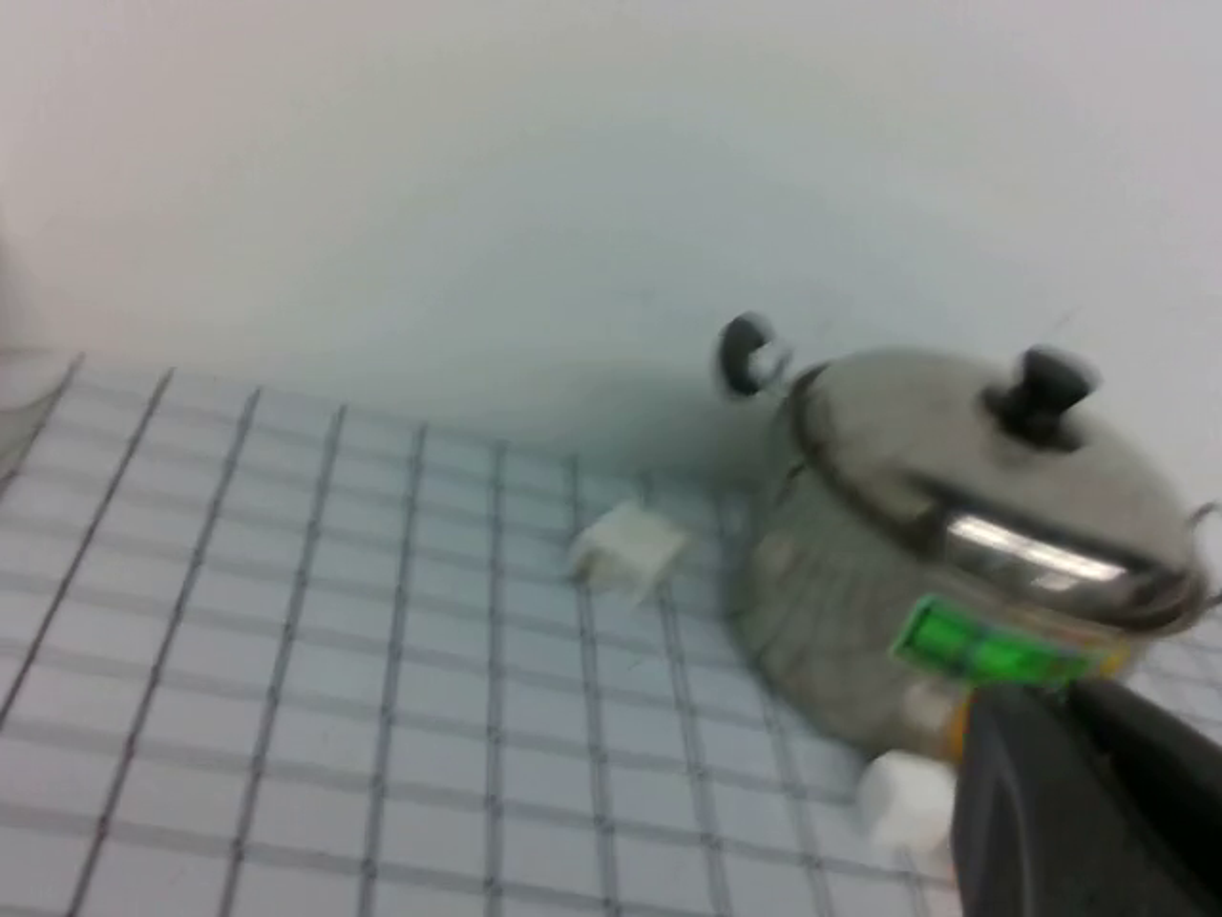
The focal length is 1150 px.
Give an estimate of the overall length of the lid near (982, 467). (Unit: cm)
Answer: 19.5 cm
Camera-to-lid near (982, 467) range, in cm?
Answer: 52.2 cm
